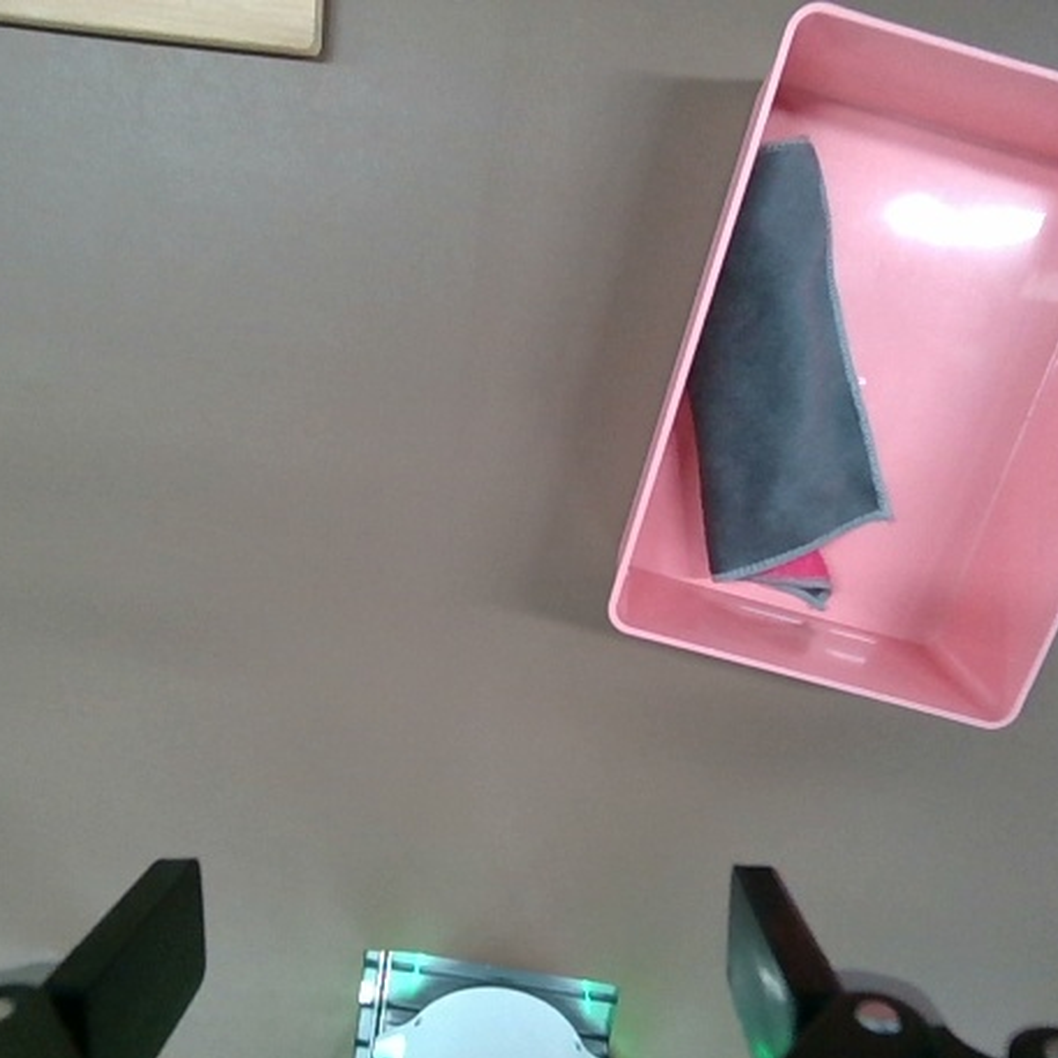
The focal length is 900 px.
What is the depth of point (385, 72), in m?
0.515
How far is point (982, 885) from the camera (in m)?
0.649
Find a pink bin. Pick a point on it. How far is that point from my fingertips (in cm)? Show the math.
Where the fingertips would meet: at (474, 885), depth ~ 16.4 cm
Pink bin: at (1040, 221), depth ~ 52.2 cm
Ahead = object depth - fingertip depth = 52.2 - 16.4 = 35.8 cm
Right of the fingertips ~ 30.9 cm
Down from the fingertips ~ -25.9 cm
Straight-line distance = sqrt(ahead**2 + right**2 + down**2) = sqrt(35.8**2 + 30.9**2 + (-25.9)**2) = 53.9 cm
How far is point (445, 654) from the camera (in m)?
0.617
